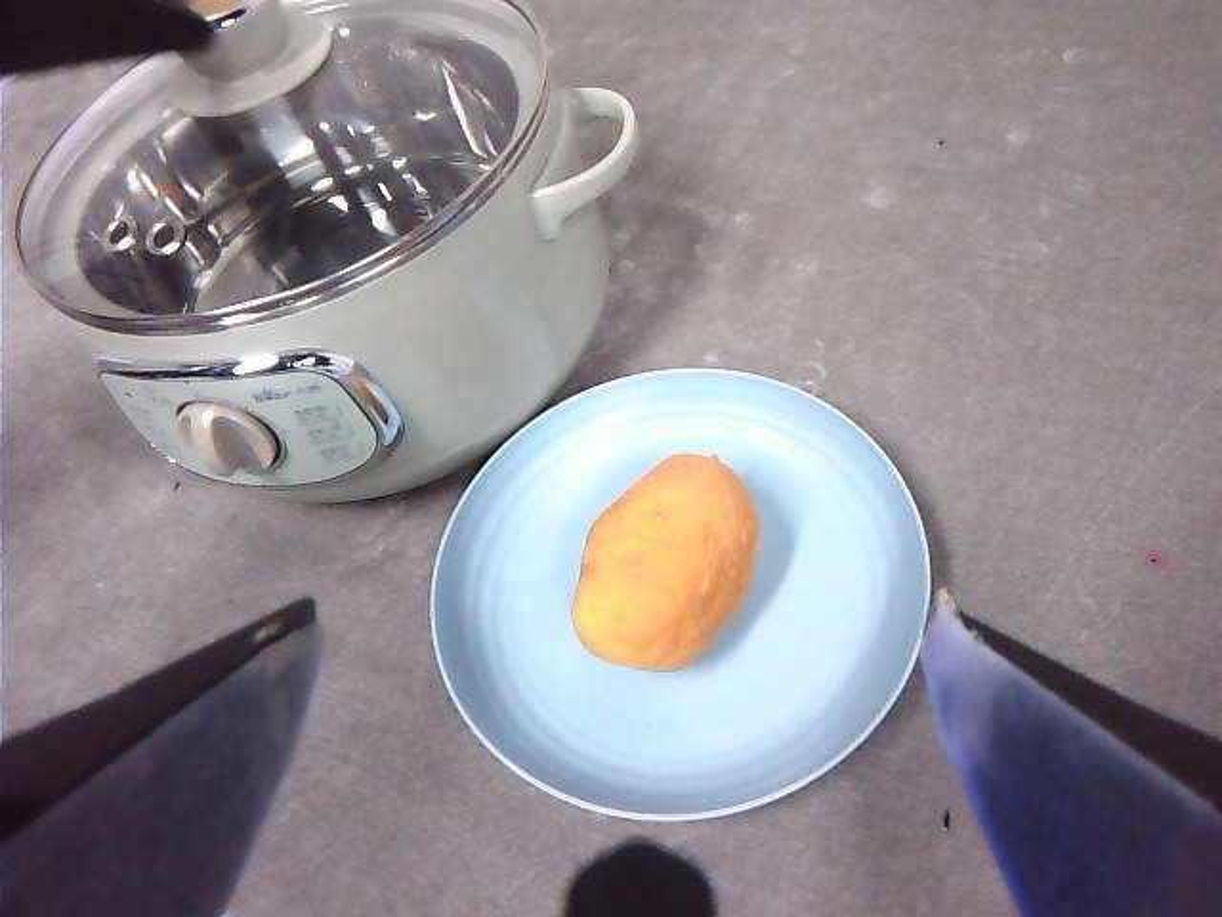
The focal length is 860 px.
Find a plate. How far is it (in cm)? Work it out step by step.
Position in the image: (718, 736)
Opposite edges: (432, 595), (928, 595)
Apparent span = 928 - 432 = 496 px
Actual span ≈ 19.7 cm
Distance = focal length · actual span / apparent span = 860 · 19.7 / 496 = 34.2 cm
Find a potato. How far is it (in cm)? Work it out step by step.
Position in the image: (669, 564)
Opposite edges: (646, 667), (690, 456)
Apparent span = √((690 - 646)² + (667 - 456)²) = 216 px
Actual span ≈ 8.4 cm
Distance = focal length · actual span / apparent span = 860 · 8.4 / 216 = 33.4 cm
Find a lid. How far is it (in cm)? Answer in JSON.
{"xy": [260, 170], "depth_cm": 46.8}
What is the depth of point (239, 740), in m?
0.097
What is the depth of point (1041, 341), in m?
0.404
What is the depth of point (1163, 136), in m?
0.464
